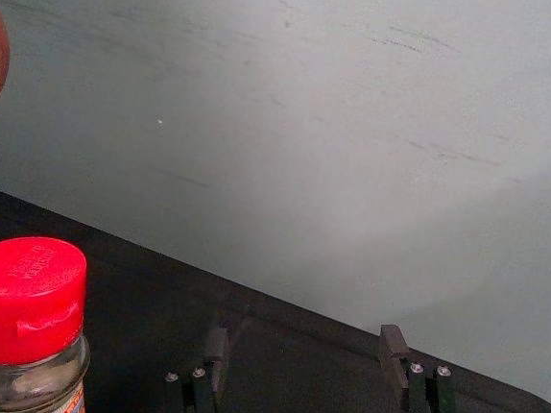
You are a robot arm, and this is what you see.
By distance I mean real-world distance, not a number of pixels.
<question>Point column 531, row 253 from point column 251, row 239, distance?</question>
<answer>approx. 0.469 m</answer>
<question>Find the distance between point column 197, row 237 and the camera.</question>
<answer>approx. 0.741 m</answer>
<question>Which is nearer to us in this shot, point column 59, row 378 or point column 531, row 253?</question>
<answer>point column 59, row 378</answer>
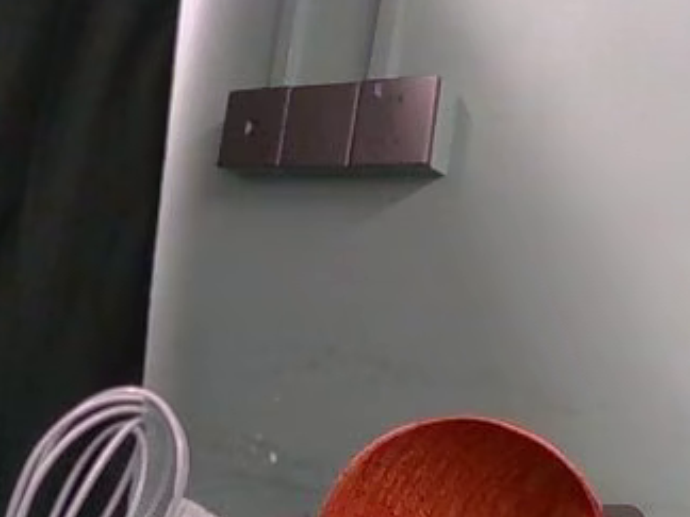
<question>Point column 480, row 173 from point column 418, row 318, distance?</question>
<answer>approx. 0.147 m</answer>
<question>Find the distance between point column 418, row 318 and the camera.</question>
<answer>approx. 0.783 m</answer>
<question>Which is nearer to us in this shot, point column 216, row 494 or point column 635, row 413?</question>
<answer>point column 635, row 413</answer>
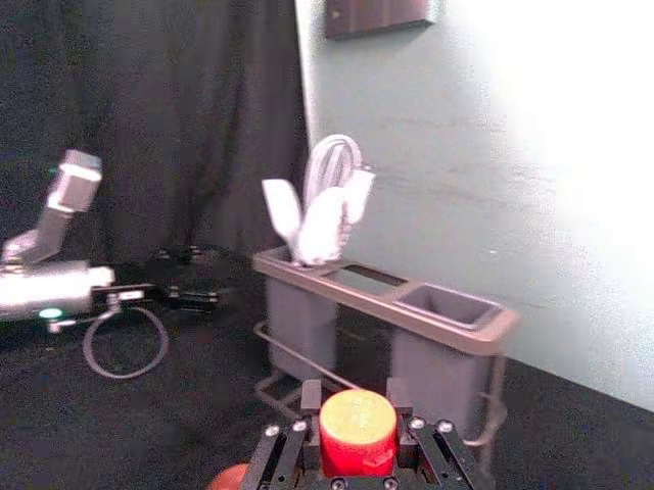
<question>Point column 237, row 53 from point column 145, row 267, distance?</question>
<answer>approx. 0.641 m</answer>
<question>Find the distance between point column 207, row 364 and the camera.</question>
<answer>approx. 0.490 m</answer>
<question>Which is nearer to us in this shot, point column 237, row 53 or point column 525, row 60?</question>
<answer>point column 525, row 60</answer>
